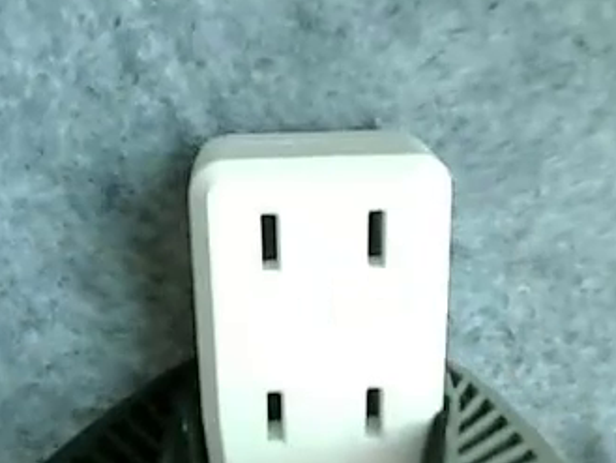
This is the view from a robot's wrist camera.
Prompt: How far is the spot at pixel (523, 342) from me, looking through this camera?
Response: about 11.9 centimeters

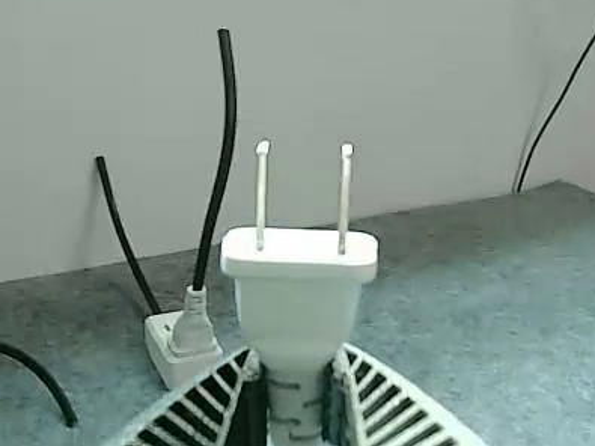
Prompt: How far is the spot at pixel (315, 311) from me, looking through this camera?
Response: about 11.2 centimeters

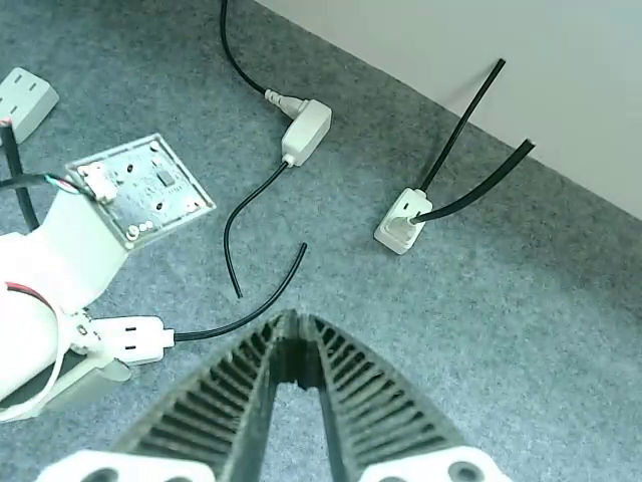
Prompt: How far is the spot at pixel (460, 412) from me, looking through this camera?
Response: about 34.3 centimeters

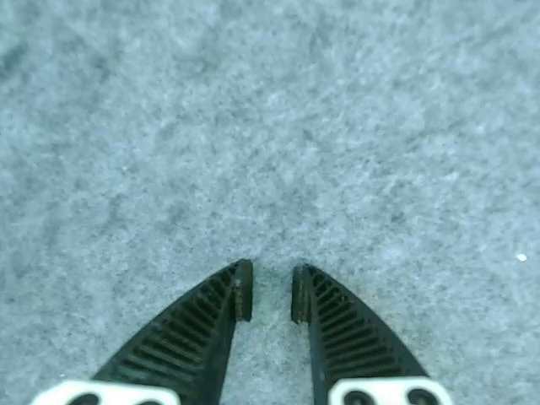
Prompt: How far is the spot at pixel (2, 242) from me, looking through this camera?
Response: about 12.5 centimeters

